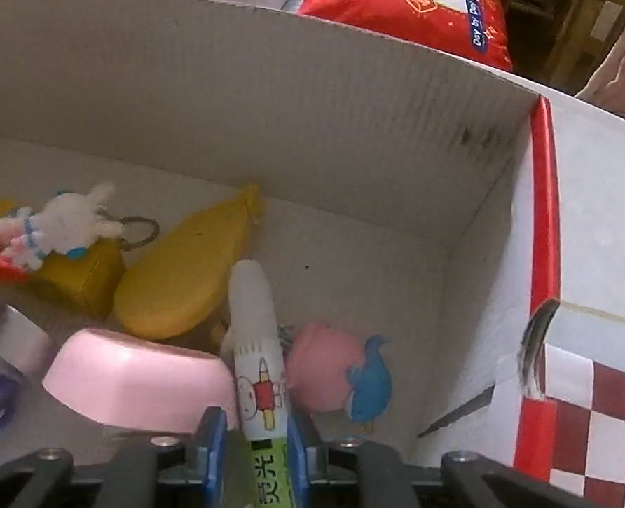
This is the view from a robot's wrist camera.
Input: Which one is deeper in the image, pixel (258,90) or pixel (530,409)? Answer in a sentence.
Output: Between pixel (530,409) and pixel (258,90), the more distant from the lens is pixel (258,90).
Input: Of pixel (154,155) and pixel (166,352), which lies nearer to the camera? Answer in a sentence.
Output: Out of pixel (154,155) and pixel (166,352), closest to the camera is pixel (166,352).
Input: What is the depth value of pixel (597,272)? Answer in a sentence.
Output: From the viewpoint of this photo, pixel (597,272) is 27.2 centimetres away.
